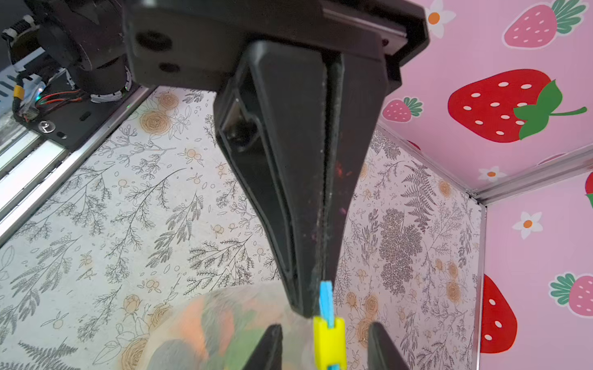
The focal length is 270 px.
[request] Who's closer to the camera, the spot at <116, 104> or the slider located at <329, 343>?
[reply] the slider located at <329, 343>
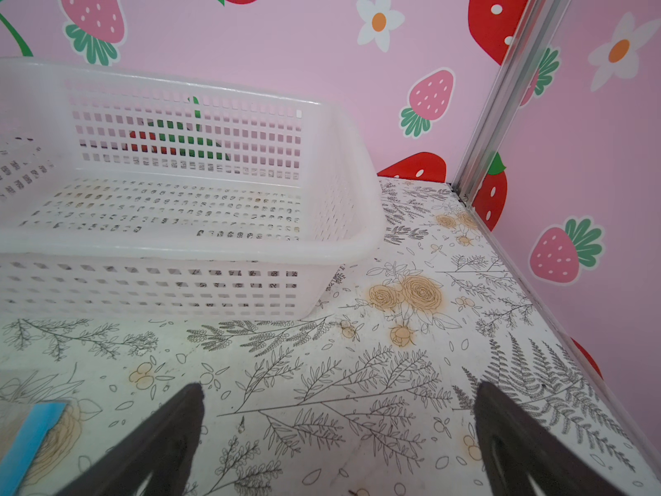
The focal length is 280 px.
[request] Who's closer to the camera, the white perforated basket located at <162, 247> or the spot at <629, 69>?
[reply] the white perforated basket located at <162, 247>
